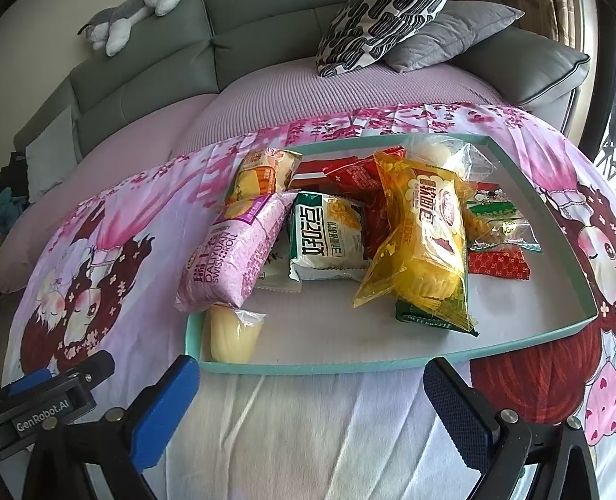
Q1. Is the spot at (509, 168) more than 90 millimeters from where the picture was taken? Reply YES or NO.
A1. YES

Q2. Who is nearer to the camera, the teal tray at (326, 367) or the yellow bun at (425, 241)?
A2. the yellow bun

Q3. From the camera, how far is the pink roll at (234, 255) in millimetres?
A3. approx. 156 millimeters

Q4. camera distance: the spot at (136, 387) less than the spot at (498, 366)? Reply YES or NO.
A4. NO

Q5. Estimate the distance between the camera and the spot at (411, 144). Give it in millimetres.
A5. approx. 214 millimeters

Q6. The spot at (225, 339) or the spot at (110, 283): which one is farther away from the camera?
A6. the spot at (110, 283)

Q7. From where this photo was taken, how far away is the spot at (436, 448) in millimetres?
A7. approx. 112 millimeters

